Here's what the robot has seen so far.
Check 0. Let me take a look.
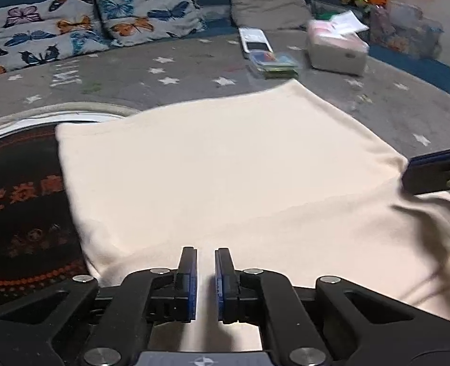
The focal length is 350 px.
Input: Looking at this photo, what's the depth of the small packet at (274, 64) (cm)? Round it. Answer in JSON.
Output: {"answer_cm": 46}
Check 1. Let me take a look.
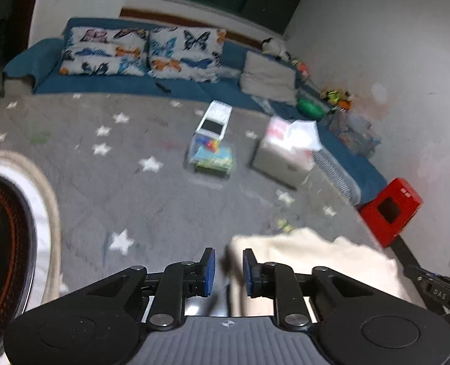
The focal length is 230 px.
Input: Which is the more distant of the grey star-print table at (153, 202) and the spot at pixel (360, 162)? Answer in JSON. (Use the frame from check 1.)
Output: {"answer": "spot at pixel (360, 162)"}
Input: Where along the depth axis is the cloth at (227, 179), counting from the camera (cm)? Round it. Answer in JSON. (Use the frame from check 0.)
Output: {"answer_cm": 27}
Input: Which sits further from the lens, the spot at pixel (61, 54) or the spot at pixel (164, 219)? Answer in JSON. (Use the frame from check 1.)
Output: {"answer": "spot at pixel (61, 54)"}
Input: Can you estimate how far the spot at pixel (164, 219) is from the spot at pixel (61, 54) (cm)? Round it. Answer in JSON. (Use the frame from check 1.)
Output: {"answer_cm": 168}
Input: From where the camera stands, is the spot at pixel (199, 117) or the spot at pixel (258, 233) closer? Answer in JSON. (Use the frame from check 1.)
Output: {"answer": "spot at pixel (258, 233)"}
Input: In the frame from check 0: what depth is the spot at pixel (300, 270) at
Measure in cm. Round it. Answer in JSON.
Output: {"answer_cm": 19}
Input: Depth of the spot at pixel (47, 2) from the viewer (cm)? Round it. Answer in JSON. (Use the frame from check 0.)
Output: {"answer_cm": 150}
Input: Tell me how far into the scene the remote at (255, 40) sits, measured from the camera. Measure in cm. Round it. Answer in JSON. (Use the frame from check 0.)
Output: {"answer_cm": 57}
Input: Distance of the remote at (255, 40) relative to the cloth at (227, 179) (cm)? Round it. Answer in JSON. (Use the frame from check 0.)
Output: {"answer_cm": 39}
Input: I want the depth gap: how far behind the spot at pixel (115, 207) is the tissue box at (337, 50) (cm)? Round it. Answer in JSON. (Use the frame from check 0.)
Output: {"answer_cm": 25}
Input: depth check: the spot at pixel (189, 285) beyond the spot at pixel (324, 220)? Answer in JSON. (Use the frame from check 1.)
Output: {"answer": false}
